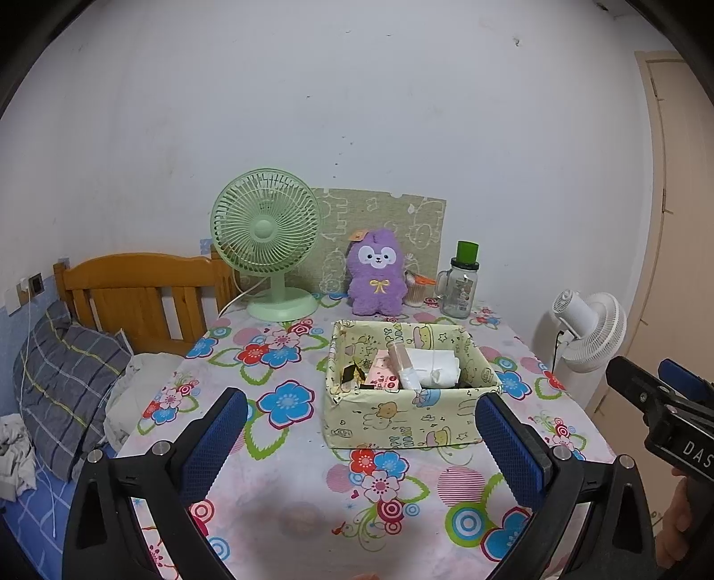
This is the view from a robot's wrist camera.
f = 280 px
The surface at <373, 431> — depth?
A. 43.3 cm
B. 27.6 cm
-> B. 27.6 cm
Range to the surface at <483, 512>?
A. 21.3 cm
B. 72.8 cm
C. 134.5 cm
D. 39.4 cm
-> A. 21.3 cm
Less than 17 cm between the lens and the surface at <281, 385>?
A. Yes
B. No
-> B. No
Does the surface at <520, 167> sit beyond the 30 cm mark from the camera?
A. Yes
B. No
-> A. Yes
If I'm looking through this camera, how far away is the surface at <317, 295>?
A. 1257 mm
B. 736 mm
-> B. 736 mm
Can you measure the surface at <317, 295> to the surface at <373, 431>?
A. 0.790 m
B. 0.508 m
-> B. 0.508 m
